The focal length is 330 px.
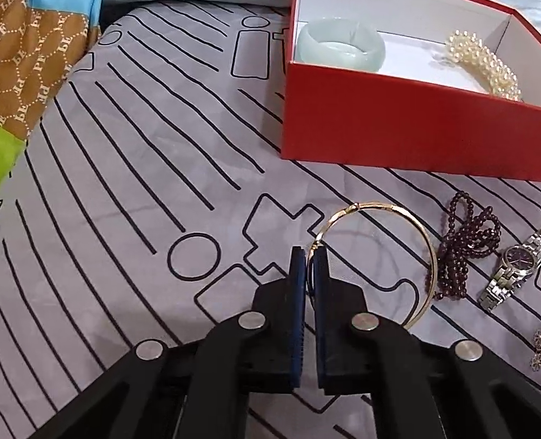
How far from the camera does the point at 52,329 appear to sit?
0.132 meters

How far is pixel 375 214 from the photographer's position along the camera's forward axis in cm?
17.2

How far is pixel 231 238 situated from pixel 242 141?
6.3 cm

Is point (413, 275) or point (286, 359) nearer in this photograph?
point (286, 359)

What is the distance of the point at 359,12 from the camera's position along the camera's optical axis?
0.258 m

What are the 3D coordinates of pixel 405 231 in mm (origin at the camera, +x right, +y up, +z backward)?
(71, -8, -167)

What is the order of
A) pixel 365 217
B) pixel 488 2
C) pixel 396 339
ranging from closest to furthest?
pixel 396 339 → pixel 365 217 → pixel 488 2

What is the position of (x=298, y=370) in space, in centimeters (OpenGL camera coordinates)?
(0.6, -3.6, -7.4)

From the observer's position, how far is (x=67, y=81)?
0.719ft

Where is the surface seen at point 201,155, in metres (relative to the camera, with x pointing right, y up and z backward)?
(-0.040, 0.036, -0.186)

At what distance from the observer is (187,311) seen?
0.144m

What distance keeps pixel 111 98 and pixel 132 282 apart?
5.46 inches

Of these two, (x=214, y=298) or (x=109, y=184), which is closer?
(x=214, y=298)

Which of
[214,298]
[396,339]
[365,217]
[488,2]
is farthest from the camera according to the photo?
[488,2]

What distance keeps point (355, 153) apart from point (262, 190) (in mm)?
56

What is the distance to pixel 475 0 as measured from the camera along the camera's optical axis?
0.222m

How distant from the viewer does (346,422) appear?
0.400ft

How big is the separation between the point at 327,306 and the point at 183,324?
0.078m

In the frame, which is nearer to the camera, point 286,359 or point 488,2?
point 286,359

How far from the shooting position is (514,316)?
0.141 metres

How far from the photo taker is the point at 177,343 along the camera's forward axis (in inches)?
5.36

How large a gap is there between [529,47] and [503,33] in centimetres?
4.8

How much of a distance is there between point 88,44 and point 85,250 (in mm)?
246
